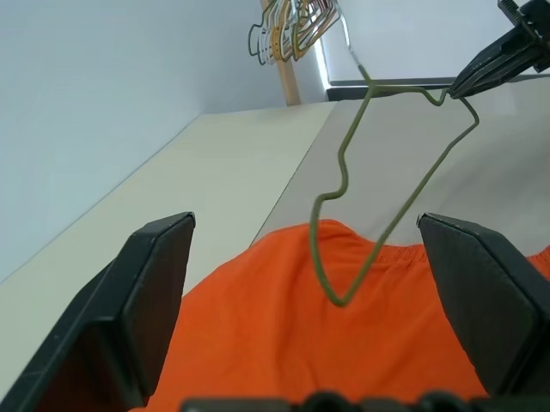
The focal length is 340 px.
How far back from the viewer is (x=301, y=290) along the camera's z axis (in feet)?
1.101

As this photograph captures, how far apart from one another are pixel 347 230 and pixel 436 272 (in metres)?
0.308

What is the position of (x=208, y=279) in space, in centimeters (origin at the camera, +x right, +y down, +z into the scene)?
(-7.4, 8.6, 39.0)

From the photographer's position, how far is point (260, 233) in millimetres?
478

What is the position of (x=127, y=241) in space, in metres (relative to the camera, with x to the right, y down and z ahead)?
(-0.033, 0.008, 0.077)

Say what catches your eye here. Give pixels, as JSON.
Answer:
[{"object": "wire hanger", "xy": [338, 299]}]

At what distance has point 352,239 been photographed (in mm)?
393

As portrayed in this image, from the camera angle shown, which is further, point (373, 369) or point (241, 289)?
point (241, 289)

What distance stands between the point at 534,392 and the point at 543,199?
0.402m

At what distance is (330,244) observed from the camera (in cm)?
38.9

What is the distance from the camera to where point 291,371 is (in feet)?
0.903

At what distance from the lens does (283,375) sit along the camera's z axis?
274 millimetres

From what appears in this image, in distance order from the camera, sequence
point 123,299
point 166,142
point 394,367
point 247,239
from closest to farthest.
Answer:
point 123,299, point 394,367, point 247,239, point 166,142

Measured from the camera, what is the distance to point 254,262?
378 millimetres

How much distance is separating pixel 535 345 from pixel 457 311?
0.076 feet

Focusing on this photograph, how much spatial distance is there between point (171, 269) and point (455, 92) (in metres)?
0.317

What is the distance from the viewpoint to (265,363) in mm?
286

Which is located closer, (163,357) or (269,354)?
(163,357)
